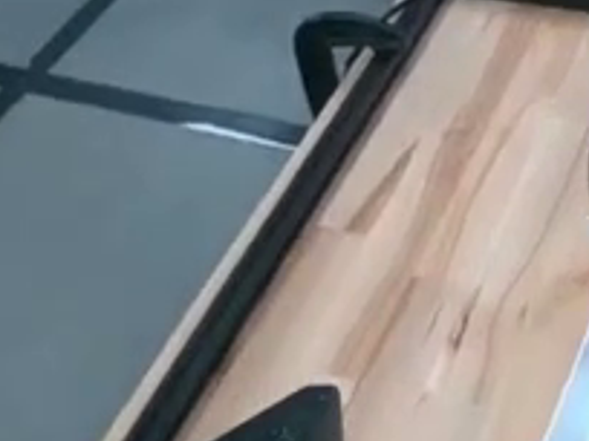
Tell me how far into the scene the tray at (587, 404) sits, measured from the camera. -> In camera coordinates, the tray at (587, 404) has a depth of 54 cm.
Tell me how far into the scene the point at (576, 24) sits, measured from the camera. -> In camera coordinates, the point at (576, 24) has a depth of 81 cm.
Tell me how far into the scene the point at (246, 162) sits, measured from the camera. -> In camera coordinates, the point at (246, 162) has a depth of 210 cm.
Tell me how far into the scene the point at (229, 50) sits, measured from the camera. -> In camera coordinates, the point at (229, 50) has a depth of 239 cm.
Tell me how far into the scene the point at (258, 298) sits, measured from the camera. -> In camera coordinates, the point at (258, 298) has a depth of 69 cm.
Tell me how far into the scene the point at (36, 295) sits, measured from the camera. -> In camera coordinates, the point at (36, 295) has a depth of 199 cm.
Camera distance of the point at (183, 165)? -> Along the camera's viewing axis, the point at (183, 165) is 214 cm out.
